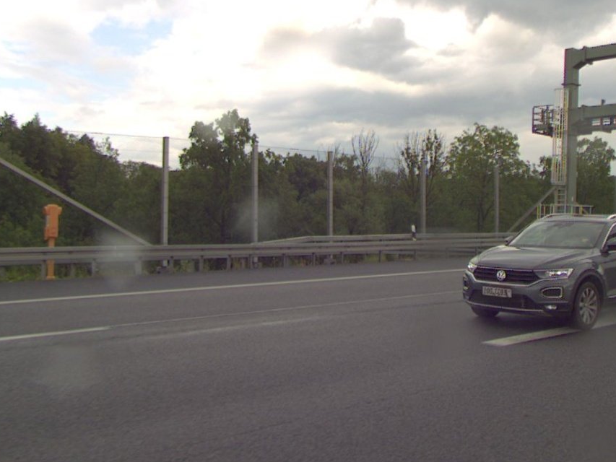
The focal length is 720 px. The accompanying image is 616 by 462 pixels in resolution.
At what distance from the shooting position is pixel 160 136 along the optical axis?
2411 centimetres

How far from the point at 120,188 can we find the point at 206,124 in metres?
9.34

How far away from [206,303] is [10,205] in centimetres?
5581

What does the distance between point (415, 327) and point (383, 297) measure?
135 inches

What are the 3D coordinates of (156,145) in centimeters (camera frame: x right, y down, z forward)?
(-514, -277, 2400)

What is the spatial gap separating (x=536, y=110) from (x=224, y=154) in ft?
98.1

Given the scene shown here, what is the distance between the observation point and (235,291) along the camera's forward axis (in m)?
14.0

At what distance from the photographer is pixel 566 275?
9.66m

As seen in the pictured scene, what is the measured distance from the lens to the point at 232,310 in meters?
11.1

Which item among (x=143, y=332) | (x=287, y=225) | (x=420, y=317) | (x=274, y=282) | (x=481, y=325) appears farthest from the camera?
(x=287, y=225)

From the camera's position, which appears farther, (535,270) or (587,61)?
(587,61)

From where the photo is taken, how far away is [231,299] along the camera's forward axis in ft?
40.9

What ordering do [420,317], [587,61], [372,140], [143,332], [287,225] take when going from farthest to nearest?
[287,225] → [372,140] → [587,61] → [420,317] → [143,332]

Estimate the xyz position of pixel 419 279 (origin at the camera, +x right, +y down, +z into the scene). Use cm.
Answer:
(256, 107, 1667)

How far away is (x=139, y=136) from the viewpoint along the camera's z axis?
2362 cm

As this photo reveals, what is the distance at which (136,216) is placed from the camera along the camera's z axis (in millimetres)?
54323

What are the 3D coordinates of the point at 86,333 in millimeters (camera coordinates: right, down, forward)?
(-2731, 1214, 8783)

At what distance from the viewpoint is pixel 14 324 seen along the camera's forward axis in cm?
942

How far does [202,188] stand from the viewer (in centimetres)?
5957

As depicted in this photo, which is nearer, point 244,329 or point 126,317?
point 244,329

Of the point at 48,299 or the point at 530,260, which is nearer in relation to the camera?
the point at 530,260

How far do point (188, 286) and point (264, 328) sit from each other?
5890 mm

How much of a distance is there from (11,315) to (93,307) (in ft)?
4.20
